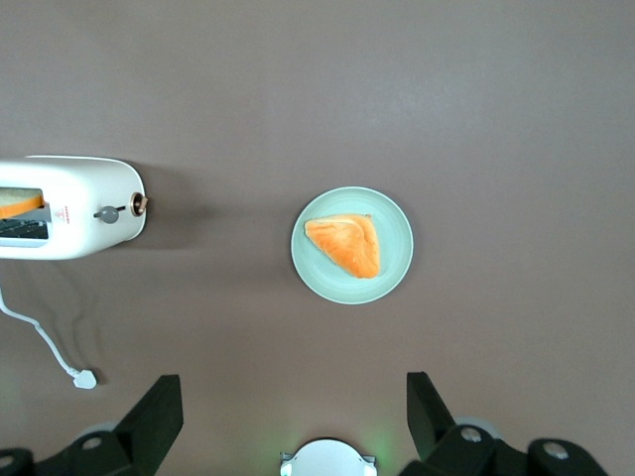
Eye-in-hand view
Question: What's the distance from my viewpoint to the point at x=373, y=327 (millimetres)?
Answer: Roughly 680 mm.

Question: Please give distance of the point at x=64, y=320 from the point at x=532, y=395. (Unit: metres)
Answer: Roughly 0.877 m.

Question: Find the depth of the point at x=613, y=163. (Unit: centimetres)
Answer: Roughly 60.1 cm.

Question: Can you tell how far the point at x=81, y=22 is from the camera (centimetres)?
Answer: Roughly 58.6 cm.

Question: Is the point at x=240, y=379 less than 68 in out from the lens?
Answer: Yes.

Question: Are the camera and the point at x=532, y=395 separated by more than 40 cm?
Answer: Yes.

